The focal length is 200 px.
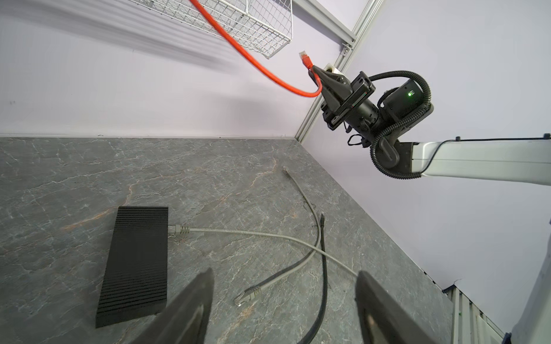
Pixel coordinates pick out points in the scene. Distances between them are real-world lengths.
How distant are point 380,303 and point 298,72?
0.703 meters

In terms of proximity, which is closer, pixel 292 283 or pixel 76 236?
pixel 76 236

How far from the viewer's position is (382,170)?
0.374 meters

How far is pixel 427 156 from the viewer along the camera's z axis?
33.2 cm

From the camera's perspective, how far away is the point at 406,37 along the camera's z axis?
2.028ft

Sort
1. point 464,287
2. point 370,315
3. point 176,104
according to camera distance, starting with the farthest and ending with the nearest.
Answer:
point 464,287 → point 176,104 → point 370,315

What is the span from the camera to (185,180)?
429 mm

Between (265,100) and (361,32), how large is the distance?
40.2cm

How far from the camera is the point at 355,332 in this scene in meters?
0.351

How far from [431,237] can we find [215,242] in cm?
67.0

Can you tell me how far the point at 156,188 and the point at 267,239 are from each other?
0.235 metres

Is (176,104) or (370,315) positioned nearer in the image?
(370,315)

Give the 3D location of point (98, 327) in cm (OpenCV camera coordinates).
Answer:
(-19.5, 16.1, 22.7)

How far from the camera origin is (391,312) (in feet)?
0.233

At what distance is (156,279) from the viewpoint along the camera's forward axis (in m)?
0.260

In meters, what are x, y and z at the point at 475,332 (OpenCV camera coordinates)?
(0.503, 0.379, 0.488)

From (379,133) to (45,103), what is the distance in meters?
0.603

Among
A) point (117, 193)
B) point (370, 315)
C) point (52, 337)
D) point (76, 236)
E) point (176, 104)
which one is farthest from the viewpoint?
point (176, 104)

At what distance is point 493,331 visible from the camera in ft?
1.720

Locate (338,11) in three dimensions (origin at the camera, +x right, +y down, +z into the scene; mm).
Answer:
(194, -460, 602)

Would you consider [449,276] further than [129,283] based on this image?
Yes

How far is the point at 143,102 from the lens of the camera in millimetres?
448

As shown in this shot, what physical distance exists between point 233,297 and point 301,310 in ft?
0.394
